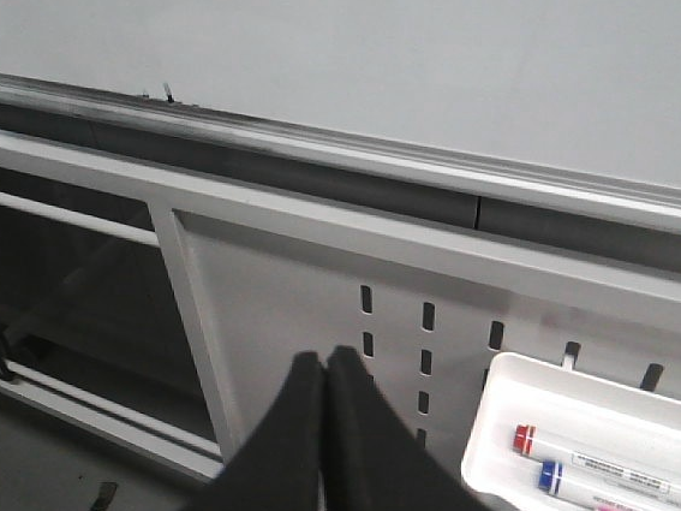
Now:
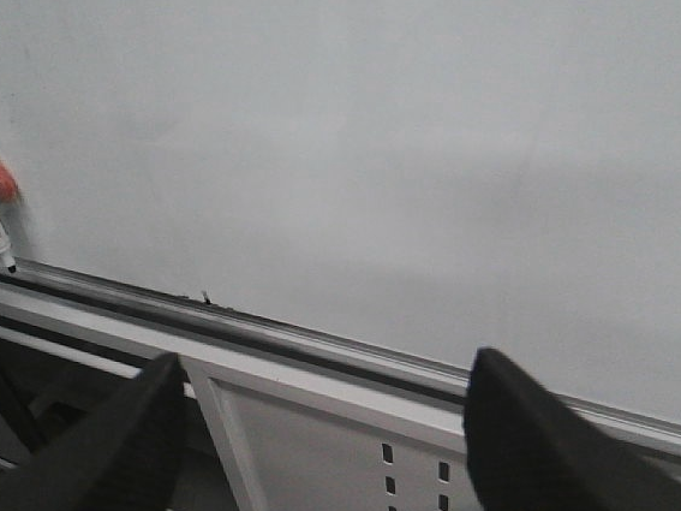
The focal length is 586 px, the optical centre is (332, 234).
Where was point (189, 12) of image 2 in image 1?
out of view
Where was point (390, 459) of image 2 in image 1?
[369, 308]
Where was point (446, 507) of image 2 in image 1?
[428, 368]
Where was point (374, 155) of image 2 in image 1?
out of view
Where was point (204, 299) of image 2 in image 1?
[166, 96]
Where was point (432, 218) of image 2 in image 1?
out of view
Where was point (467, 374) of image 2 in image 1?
[462, 161]
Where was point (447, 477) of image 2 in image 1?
[431, 324]
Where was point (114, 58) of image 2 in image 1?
out of view
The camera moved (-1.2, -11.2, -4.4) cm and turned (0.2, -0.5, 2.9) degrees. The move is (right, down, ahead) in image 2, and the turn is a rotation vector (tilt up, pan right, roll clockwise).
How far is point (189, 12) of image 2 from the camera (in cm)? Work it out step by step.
Same point in image 1: out of view, so can't triangulate
Depth by eye ~ 24.6 cm
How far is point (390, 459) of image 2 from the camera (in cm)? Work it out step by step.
Same point in image 1: (369, 308)
Lens distortion: small
Corrected for the turn = (369, 308) rotated by (-0.2, 0.5, -2.9) degrees = (378, 308)
Shift in y = 308 - 459 = -151 px
Pixels from centre = 308 - 234 = 74 px
Depth = (focal length * move down - pixels from centre * move ahead) / shift = (586 * (-11.2) - 74 * (-4.4)) / (-151) = (-6563.2 - (-325.6)) / (-151) = -6237.6 / (-151) = 41.3 cm
